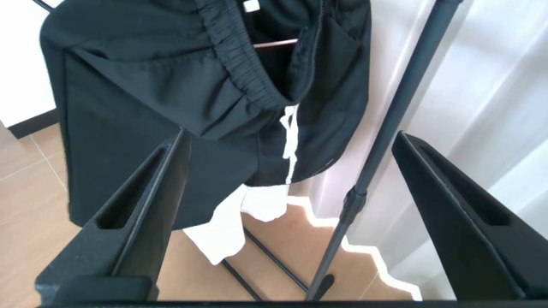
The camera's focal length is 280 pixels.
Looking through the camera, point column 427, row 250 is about 989mm away.
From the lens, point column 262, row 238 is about 1286mm away.
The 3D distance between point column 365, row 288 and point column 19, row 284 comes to 1415mm.
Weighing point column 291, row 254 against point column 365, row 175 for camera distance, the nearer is point column 365, row 175.
